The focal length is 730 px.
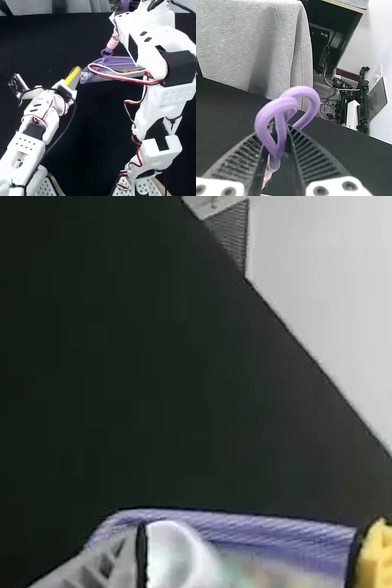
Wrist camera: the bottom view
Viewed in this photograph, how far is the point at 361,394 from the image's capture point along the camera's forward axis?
1.010 metres

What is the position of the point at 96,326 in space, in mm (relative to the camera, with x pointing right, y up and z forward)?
(-44, 29, 324)

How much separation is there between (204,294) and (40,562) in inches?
8.04

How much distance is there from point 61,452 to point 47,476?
0.014 metres

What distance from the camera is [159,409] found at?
1.125ft

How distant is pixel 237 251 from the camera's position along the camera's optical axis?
1378 millimetres

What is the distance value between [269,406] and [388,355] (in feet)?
2.071

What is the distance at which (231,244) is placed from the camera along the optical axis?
1403 mm

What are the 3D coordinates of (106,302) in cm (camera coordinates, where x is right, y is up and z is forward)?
(-4.2, 4.2, 33.7)

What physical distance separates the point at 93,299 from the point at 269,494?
0.489ft

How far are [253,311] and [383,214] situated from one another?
2.664ft

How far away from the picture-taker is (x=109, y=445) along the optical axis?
305 mm

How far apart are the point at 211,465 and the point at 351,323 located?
78.1cm

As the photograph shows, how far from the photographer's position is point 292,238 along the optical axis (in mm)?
1300

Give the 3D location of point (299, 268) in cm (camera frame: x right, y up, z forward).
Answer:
(17.8, 21.0, 124.2)

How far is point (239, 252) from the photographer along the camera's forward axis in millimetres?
1371

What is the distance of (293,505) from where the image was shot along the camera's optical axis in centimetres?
41.9

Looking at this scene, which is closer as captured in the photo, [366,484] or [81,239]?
[81,239]

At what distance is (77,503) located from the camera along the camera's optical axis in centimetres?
27.9
